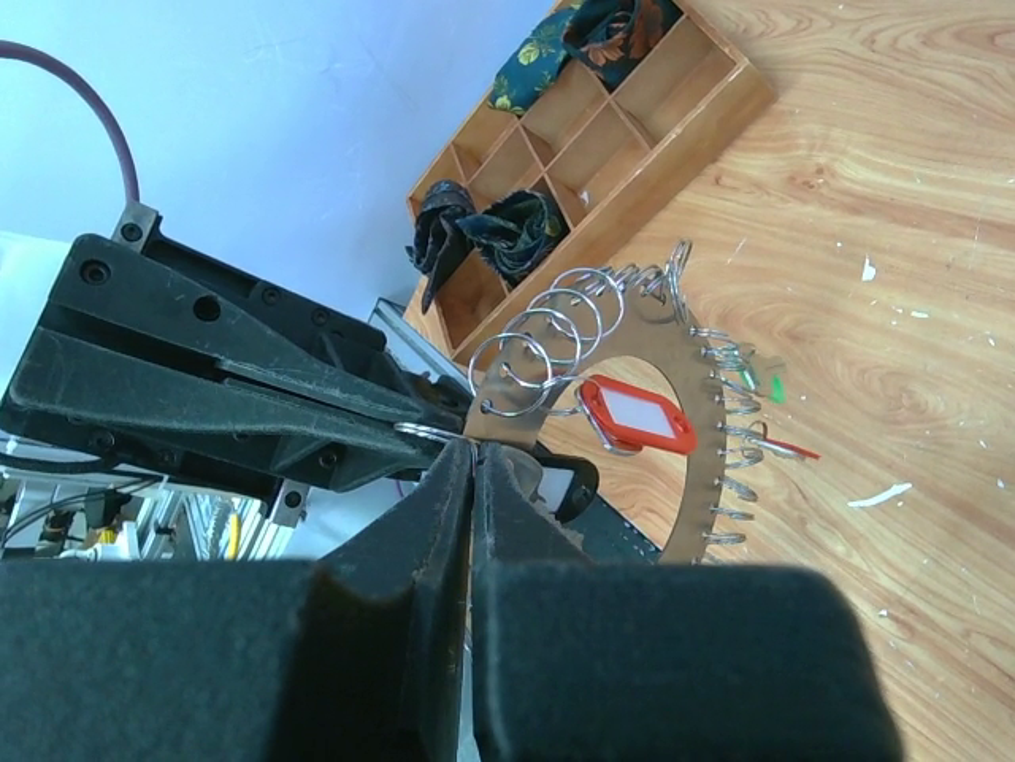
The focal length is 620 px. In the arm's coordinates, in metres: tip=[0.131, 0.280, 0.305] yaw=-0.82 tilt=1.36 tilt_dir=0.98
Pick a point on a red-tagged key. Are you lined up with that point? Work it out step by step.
Red-tagged key: at (636, 416)
Spot straight below the gripper: (562, 479)
Error right in the picture ≈ 0.015 m
Error up in the picture ≈ 0.019 m
Picture right, in the arm's axes = (cos(yaw), sin(yaw)) = (cos(-0.82), sin(-0.82)) = (0.682, -0.731)
Picture up, in the arm's axes = (-sin(yaw), cos(yaw)) = (0.731, 0.682)
Move = error right * picture right + error up * picture up = 0.015 * (0.682, -0.731) + 0.019 * (0.731, 0.682) = (0.024, 0.002) m
Goal = tip + move = (0.131, 0.280) + (0.024, 0.002) = (0.155, 0.282) m
Distance to move = sqrt(0.024^2 + 0.002^2) = 0.024 m
Lined up (within 0.02 m)? 0.024 >= 0.02, so no
